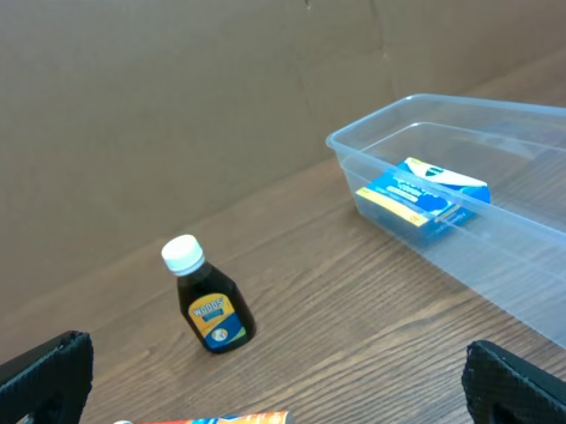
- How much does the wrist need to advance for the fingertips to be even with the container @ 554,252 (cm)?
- 10.6 cm
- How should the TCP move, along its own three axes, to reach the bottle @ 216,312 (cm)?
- left by 5.1 cm, down by 14.3 cm and forward by 18.7 cm
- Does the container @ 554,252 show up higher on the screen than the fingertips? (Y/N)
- Y
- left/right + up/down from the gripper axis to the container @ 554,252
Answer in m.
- right by 0.148 m and down by 0.035 m
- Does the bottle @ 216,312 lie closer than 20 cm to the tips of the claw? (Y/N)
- N
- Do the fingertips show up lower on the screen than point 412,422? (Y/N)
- N
